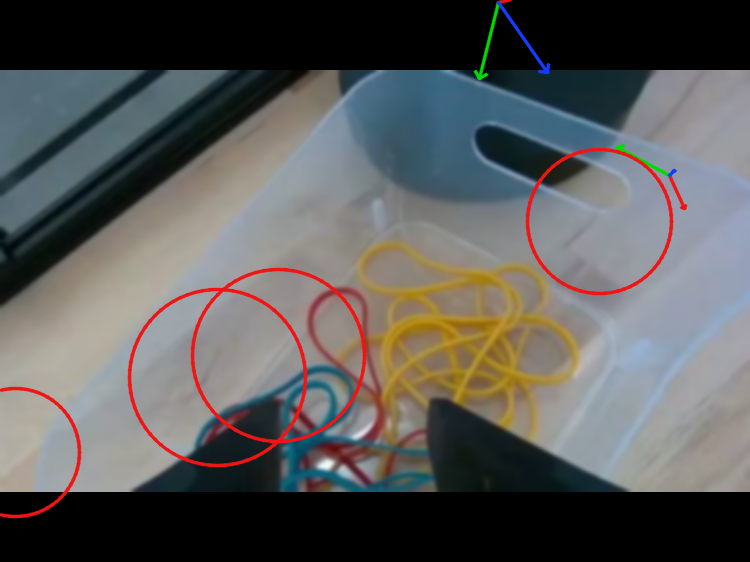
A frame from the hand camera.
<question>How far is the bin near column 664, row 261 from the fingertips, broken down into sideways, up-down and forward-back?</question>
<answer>14.4cm to the right, then 1.7cm up, then 11.1cm forward.</answer>
